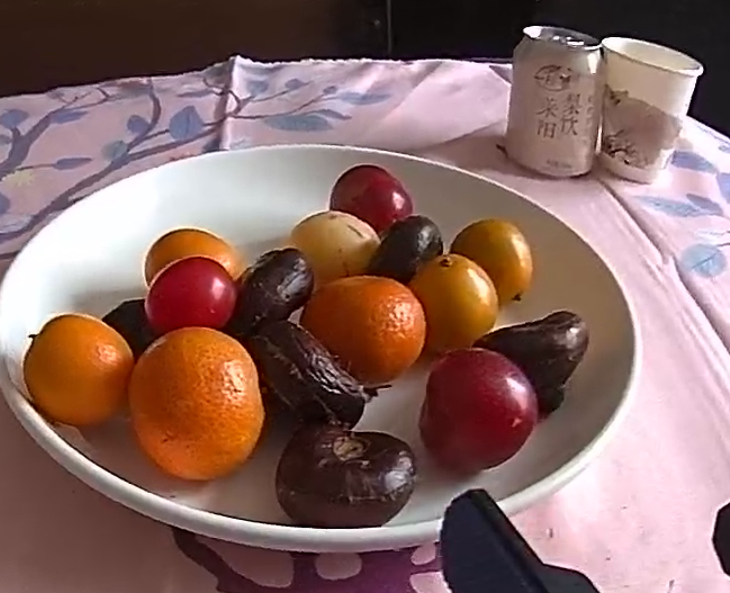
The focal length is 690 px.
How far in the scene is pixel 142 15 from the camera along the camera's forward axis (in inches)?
40.35

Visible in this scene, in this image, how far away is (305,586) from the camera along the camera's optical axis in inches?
7.60

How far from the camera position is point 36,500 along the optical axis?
0.203 meters

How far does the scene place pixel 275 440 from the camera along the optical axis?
0.222 meters

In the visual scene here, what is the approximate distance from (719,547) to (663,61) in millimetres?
402

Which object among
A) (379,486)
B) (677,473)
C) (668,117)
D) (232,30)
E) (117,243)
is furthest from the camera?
(232,30)

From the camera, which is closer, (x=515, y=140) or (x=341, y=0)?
(x=515, y=140)

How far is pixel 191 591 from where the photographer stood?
186mm

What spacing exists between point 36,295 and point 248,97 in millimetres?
312

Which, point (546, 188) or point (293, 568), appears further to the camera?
point (546, 188)

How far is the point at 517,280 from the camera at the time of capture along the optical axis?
0.957 feet

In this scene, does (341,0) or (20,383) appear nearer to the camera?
(20,383)

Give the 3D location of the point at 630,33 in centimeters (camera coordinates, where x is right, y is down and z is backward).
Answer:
(54.3, -48.8, -120.8)

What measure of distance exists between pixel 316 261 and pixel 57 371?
4.95 inches

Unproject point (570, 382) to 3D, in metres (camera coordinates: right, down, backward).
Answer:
(0.080, 0.031, -0.256)

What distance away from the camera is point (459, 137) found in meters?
0.487

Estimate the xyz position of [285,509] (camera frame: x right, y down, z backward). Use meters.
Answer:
(-0.021, 0.060, -0.191)

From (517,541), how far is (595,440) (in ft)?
0.379

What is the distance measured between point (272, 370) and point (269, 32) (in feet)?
3.308

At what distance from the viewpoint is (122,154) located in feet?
1.426

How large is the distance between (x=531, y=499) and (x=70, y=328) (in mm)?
147

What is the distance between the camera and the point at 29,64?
3.276ft

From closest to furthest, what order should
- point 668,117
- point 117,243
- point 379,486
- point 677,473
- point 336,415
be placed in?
point 379,486 < point 336,415 < point 677,473 < point 117,243 < point 668,117
